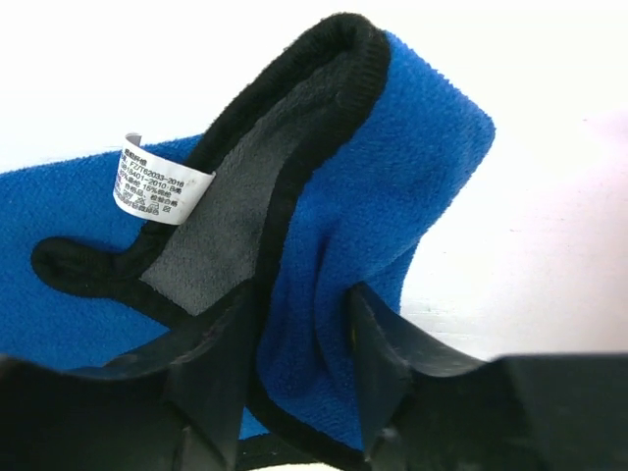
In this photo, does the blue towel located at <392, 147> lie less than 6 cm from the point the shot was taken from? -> no
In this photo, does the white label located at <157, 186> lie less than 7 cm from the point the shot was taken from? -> no
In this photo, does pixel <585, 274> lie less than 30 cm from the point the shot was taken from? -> yes
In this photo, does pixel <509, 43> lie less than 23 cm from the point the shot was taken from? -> yes
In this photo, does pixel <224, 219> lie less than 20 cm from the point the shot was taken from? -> yes
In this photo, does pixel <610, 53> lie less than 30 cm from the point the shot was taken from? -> yes
